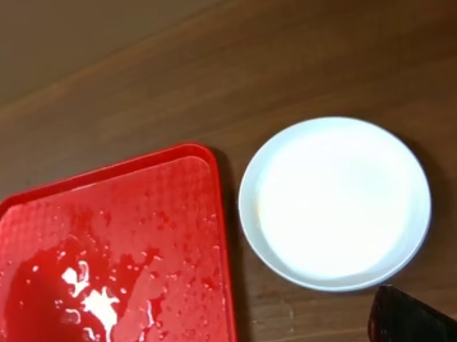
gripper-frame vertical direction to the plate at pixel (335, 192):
down
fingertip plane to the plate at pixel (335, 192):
31.7cm
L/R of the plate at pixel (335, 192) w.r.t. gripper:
right
